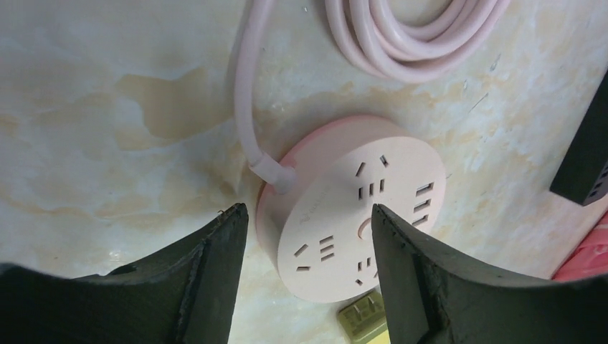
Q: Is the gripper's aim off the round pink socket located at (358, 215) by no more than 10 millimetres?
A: No
